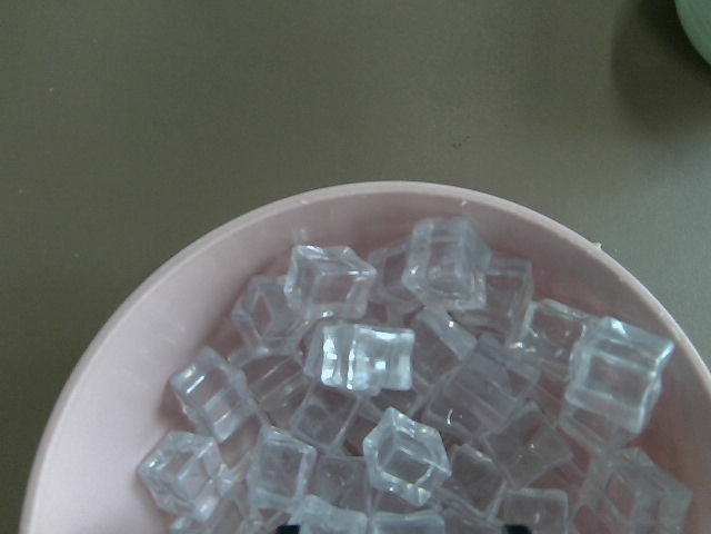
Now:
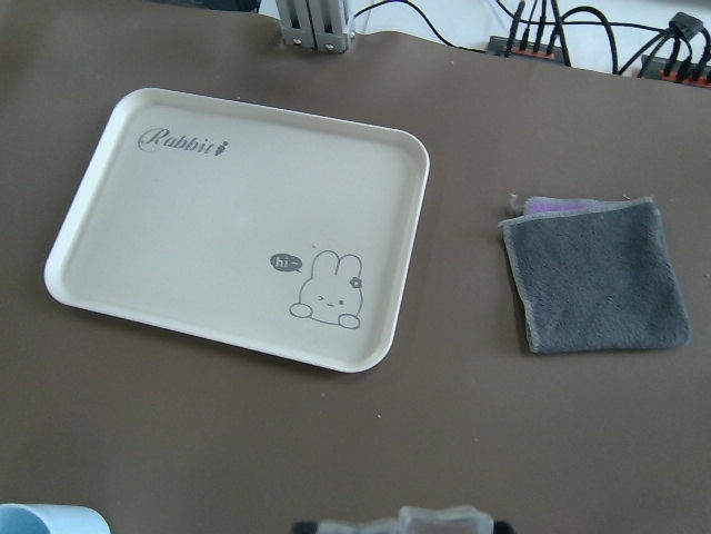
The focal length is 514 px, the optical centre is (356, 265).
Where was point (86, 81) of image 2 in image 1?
out of view
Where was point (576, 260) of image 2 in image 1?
out of view
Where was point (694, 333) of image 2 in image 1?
out of view
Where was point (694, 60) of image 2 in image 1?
out of view
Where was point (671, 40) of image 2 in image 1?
out of view
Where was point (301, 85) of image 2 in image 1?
out of view
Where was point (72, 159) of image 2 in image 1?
out of view
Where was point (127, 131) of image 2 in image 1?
out of view
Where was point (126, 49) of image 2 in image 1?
out of view
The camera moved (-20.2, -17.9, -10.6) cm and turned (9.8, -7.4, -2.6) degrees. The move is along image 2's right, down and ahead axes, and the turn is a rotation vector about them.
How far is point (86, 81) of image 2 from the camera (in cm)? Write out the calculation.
In image 1: out of view, so can't triangulate
Depth ~ 52.2 cm
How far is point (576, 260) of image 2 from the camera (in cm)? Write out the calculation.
In image 1: out of view, so can't triangulate
Depth ~ 41.6 cm
